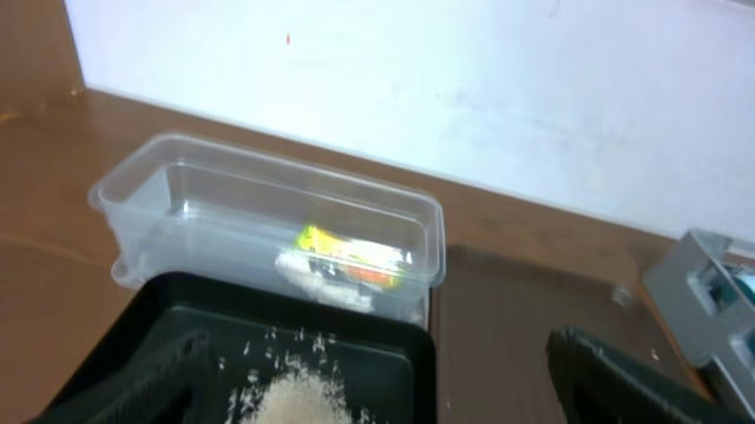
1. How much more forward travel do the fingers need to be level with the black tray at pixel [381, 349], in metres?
0.212 m
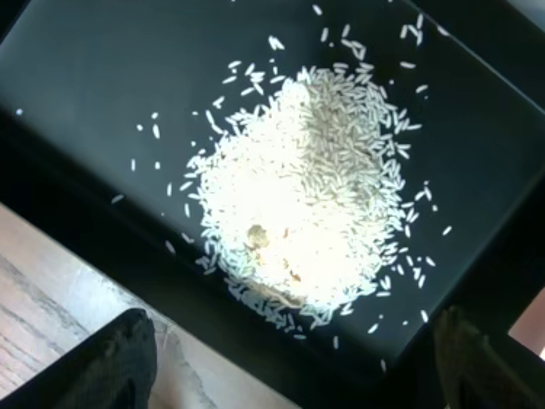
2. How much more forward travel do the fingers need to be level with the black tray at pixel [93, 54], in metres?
0.151 m
